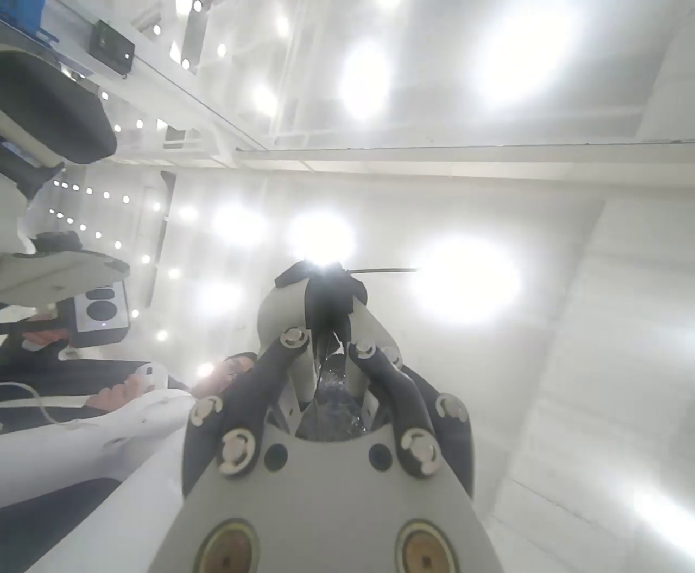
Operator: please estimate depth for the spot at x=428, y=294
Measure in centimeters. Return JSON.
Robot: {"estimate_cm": 573.8}
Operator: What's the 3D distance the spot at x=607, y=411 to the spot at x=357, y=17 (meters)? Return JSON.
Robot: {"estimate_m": 10.259}
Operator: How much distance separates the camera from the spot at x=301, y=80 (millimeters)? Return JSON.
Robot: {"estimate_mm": 7278}
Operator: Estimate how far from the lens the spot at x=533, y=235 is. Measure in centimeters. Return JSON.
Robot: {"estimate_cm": 503.8}
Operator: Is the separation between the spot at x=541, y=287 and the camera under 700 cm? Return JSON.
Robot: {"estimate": true}
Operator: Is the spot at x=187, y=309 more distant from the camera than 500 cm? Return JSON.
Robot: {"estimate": true}
